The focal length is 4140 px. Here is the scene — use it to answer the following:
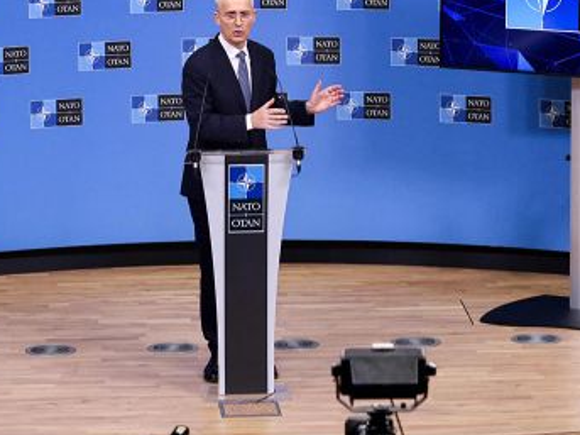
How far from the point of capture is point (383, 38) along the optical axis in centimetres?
2462

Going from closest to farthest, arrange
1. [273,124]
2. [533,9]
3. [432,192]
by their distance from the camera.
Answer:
[273,124], [533,9], [432,192]

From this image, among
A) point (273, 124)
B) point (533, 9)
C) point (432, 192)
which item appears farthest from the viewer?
point (432, 192)

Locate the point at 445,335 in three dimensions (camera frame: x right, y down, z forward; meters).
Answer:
(0.79, 0.60, 21.06)

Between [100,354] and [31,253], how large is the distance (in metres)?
4.37

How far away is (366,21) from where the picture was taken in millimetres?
24601

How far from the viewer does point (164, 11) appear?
80.6ft

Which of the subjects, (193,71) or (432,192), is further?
(432,192)

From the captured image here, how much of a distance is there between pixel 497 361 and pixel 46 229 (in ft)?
17.8

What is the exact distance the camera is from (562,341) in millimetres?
20781

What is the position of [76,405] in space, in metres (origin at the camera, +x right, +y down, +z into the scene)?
(-0.95, 0.83, 18.38)

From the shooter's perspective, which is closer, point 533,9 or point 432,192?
point 533,9

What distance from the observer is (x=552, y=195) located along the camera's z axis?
24470 mm

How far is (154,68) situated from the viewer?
81.1ft

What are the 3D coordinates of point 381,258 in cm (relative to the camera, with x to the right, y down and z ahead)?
(55, 25, 2511)

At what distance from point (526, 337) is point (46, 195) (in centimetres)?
464

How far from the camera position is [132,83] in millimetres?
24719

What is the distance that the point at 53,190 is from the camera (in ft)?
81.1

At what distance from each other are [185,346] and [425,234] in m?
4.57

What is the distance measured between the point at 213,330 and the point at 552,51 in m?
3.02

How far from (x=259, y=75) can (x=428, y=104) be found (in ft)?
19.6

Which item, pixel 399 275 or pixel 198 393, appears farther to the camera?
pixel 399 275

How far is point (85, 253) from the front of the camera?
24.9 m
